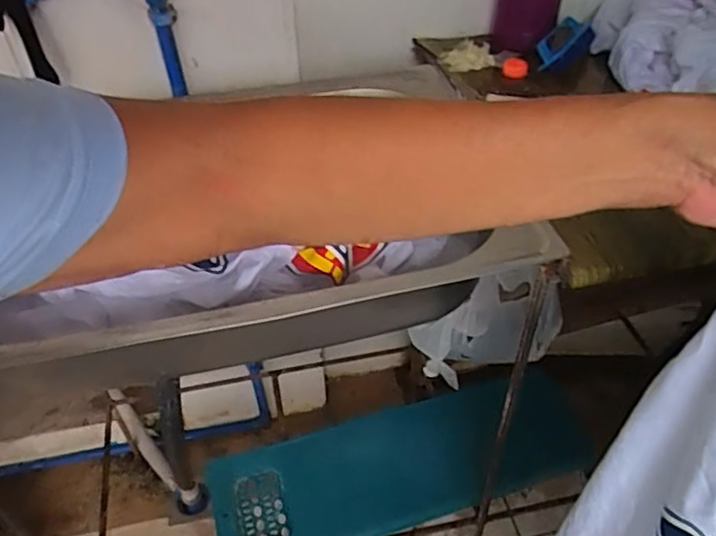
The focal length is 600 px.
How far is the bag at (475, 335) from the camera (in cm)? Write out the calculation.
Opposite edges: (411, 343), (558, 289)
True size ≈ 22.7 cm
Size in the image = sqrt((558 - 411)^2 + (343 - 289)^2) = 157 px
Depth = focal length * true size / size in the image = 600 * 22.7 / 157 = 86.8 cm
